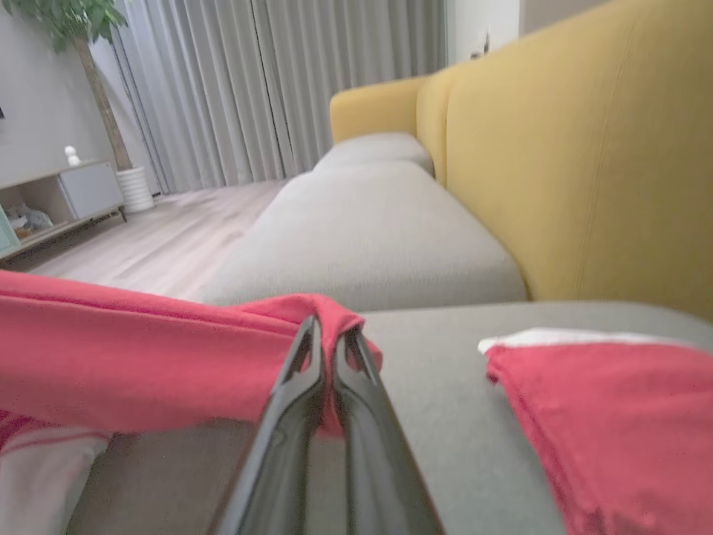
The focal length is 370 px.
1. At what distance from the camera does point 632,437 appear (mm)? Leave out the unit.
199
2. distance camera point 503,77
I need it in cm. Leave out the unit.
76.5
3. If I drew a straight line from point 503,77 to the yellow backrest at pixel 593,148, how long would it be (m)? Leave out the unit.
0.383
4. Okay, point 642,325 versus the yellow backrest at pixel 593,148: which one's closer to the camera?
point 642,325
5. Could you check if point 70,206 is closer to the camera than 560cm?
Yes.
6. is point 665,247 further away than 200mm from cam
Yes.
